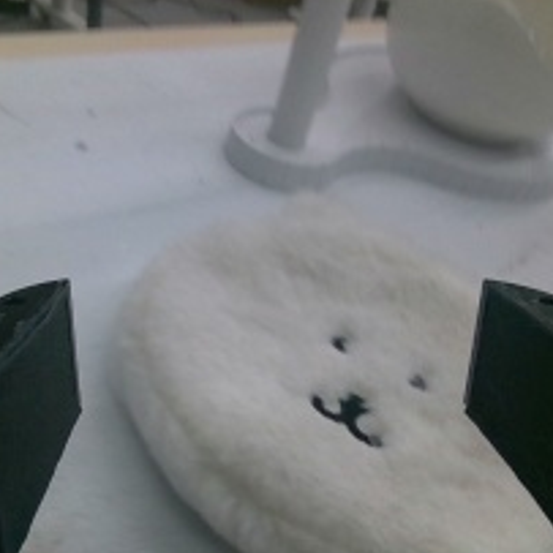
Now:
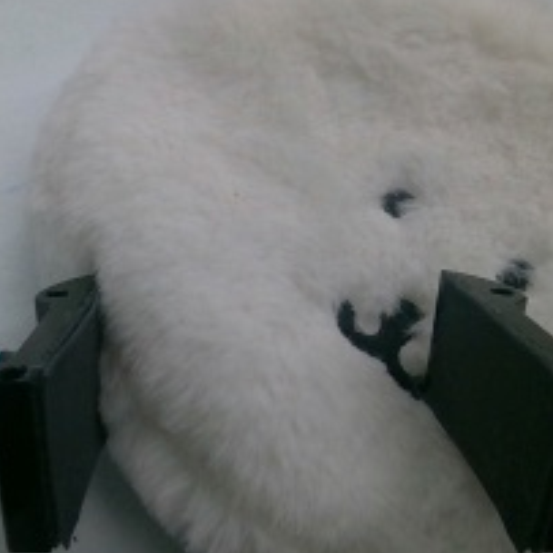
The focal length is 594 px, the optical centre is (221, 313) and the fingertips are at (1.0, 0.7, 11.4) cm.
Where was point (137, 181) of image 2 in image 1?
[186, 331]
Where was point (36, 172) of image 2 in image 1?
[122, 327]
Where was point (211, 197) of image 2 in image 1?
[228, 341]
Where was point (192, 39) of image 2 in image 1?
[211, 254]
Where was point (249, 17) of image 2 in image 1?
[242, 242]
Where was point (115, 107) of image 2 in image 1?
[170, 291]
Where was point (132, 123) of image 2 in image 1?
[181, 299]
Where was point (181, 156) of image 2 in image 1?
[209, 318]
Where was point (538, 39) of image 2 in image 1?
[411, 256]
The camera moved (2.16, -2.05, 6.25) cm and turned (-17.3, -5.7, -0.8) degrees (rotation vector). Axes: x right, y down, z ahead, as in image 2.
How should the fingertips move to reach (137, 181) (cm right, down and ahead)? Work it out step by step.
Match in image 1: (186, 331)
Lens distortion: small
With the camera's turn undone = (186, 331) rotated by (17.3, 5.7, 0.8) degrees = (246, 147)
Disparity in x = 246 − 137 = 109 px
Pixels from centre = 246 − 221 = 25 px
Depth = (focal length × move right − pixels from centre × move ahead) / disparity = (594 × 2.16 − 25 × 6.25) / 109 = (1283.04 − 156.25) / 109 = 1126.79 / 109 = 10.3 cm
Right of the camera = (x − centre x) × depth / focal length = (137 − 221) × 10.3 / 594 = -1.5 cm
Down from the camera = (y − centre y) × depth / focal length = (181 − 313) × 10.3 / 594 = -2.3 cm
Offset = (right, down, depth) − fingertips = (-1.5, -2.3, 10.3) − (1.0, 0.7, 11.4) = (-2.5, -3.0, -1.1) cm
Between the fingers? no
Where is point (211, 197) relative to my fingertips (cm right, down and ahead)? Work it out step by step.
Match in image 1: (228, 341)
Lens distortion: small
With the camera's turn undone = (228, 341) rotated by (17.3, 5.7, 0.8) degrees = (290, 158)
Disparity in x = 290 − 211 = 79 px
Pixels from centre = 290 − 221 = 69 px
Depth = (focal length × move right − pixels from centre × move ahead) / disparity = (594 × 2.16 − 69 × 6.25) / 79 = (1283.04 − 431.25) / 79 = 851.79 / 79 = 10.8 cm
Right of the camera = (x − centre x) × depth / focal length = (211 − 221) × 10.8 / 594 = -0.2 cm
Down from the camera = (y − centre y) × depth / focal length = (197 − 313) × 10.8 / 594 = -2.1 cm
Offset = (right, down, depth) − fingertips = (-0.2, -2.1, 10.8) − (1.0, 0.7, 11.4) = (-1.2, -2.8, -0.6) cm
Between the fingers? no
